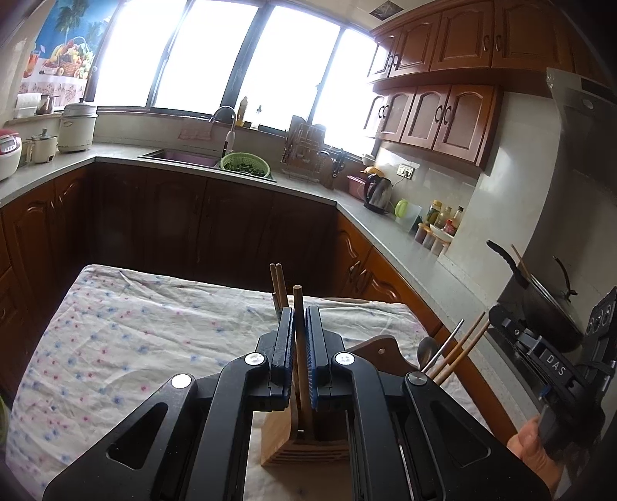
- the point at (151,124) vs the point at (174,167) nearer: point at (174,167)
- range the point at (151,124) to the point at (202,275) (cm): 117.9
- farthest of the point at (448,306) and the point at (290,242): point at (290,242)
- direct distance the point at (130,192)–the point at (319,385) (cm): 136.2
